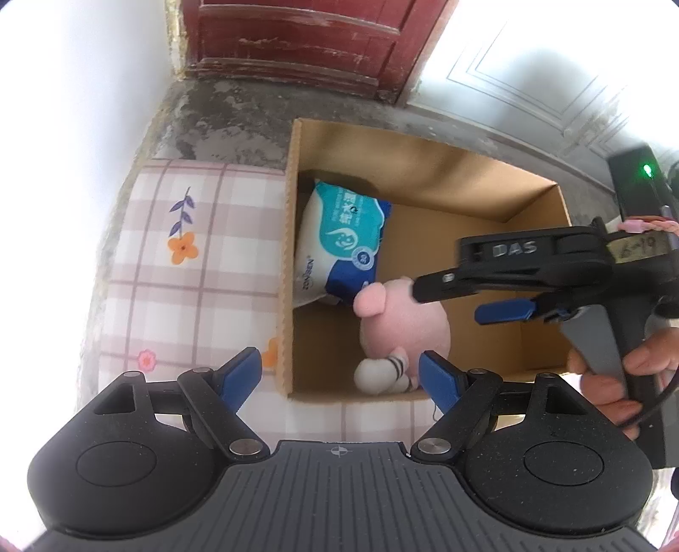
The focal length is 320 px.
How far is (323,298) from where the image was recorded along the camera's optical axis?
29.4cm

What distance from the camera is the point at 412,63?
82.5cm

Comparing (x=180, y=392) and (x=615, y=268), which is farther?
(x=615, y=268)

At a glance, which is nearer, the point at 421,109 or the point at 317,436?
the point at 317,436

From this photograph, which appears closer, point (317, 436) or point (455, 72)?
point (317, 436)

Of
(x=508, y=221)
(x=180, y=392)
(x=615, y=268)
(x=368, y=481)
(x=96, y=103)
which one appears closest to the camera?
(x=368, y=481)

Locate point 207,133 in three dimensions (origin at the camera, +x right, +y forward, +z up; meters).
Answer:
(-0.393, 0.810, 0.436)

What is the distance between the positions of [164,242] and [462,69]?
1039mm

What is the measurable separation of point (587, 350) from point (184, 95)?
45.72 inches

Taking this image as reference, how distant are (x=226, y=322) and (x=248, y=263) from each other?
0.205ft

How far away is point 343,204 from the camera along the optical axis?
0.29 meters

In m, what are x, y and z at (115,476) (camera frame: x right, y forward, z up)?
(-0.045, 0.043, -0.038)

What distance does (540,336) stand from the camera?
322 millimetres

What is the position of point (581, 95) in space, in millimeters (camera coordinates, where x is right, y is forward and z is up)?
(909, 803, 709)

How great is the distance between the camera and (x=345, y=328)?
0.31 m

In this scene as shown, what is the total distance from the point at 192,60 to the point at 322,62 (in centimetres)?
43.3

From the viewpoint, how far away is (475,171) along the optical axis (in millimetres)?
296

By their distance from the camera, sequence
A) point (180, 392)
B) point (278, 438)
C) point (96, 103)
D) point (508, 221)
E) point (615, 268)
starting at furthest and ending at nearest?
point (96, 103)
point (508, 221)
point (278, 438)
point (615, 268)
point (180, 392)

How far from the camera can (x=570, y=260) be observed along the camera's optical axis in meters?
0.14

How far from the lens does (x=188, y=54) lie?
0.75 metres

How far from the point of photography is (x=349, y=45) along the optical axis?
2.561 feet

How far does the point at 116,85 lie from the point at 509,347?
0.94m

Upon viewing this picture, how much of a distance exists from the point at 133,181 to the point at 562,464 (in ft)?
3.15
